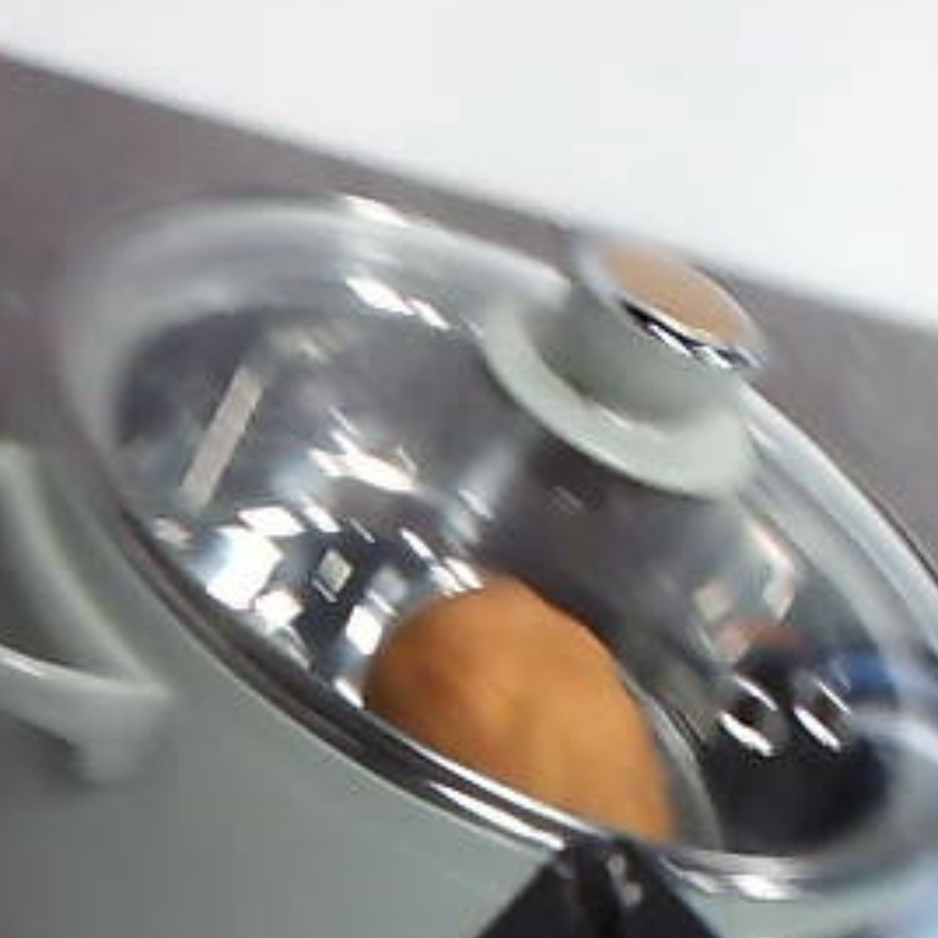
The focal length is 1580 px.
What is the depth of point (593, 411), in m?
0.344
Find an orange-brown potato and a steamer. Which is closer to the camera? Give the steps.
Orange-brown potato: pixel (512, 705), depth ≈ 36.9 cm
Steamer: pixel (323, 747), depth ≈ 27.2 cm
Depths: 27.2 < 36.9
Answer: steamer
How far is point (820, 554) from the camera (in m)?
0.451
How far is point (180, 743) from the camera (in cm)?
28.2
